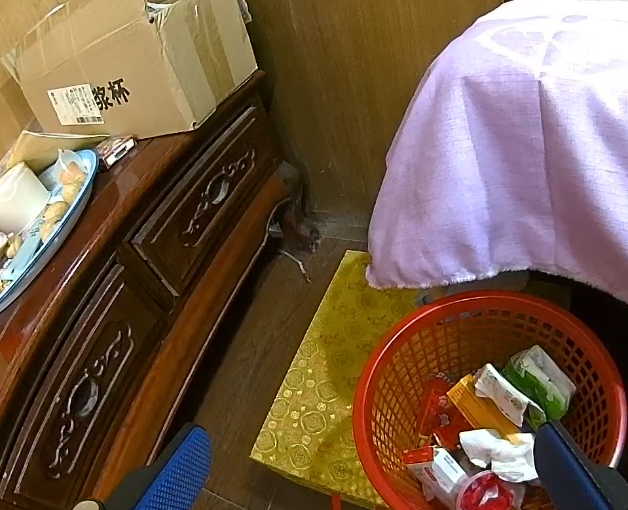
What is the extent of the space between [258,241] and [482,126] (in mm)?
490

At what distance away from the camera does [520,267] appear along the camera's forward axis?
0.289m

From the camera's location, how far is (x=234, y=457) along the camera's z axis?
0.622 metres

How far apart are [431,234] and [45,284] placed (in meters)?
0.410

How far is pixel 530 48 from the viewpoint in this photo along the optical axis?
23.9 centimetres

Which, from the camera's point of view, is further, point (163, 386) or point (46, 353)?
point (163, 386)

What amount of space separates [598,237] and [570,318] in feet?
0.291

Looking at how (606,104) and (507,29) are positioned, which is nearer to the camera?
(606,104)

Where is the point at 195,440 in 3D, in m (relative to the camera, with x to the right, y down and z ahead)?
(-0.036, 0.051, 0.104)

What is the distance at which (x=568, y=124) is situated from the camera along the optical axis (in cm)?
21.2

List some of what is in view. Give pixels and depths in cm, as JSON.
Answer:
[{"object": "red basket", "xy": [490, 418], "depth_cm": 31.1}]

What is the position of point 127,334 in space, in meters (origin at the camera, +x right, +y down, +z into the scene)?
(-0.237, 0.090, 0.462)

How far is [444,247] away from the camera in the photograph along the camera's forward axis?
0.299 meters

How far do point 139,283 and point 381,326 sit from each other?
32.5cm

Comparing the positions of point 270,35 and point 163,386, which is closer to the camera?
point 163,386

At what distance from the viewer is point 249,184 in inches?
26.28

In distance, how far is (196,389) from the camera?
73.6 cm

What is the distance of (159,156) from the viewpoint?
19.58 inches
